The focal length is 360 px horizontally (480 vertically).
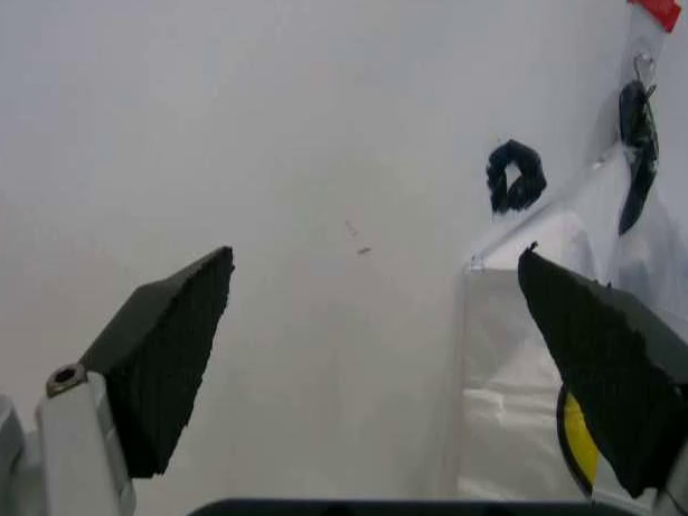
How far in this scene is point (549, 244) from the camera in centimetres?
32.8

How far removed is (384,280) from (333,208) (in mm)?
69

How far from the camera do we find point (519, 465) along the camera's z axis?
0.306 meters

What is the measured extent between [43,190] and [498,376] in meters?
0.405

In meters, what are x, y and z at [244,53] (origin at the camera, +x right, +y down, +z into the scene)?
(-0.081, -0.126, 0.297)

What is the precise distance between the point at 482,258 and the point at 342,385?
0.162 m

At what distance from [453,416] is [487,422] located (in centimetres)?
3.3

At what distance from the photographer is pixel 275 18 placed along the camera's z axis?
0.977 ft

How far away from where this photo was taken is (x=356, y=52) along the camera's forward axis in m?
0.311

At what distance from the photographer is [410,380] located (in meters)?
0.352

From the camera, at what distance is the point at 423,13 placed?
31.6 cm

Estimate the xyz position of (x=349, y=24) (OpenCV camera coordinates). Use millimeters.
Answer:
(6, -149, 307)

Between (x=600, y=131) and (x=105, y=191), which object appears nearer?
(x=105, y=191)

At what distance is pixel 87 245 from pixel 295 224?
0.172 m

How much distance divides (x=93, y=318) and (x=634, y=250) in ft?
1.669

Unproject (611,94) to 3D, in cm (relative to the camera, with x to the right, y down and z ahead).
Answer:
(26.5, -12.1, 35.2)

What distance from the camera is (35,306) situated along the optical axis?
11.61 inches

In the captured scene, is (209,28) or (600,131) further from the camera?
(600,131)

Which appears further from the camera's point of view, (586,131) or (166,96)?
(586,131)

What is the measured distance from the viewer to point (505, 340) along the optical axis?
33.0cm

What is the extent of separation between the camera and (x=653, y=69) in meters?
0.354
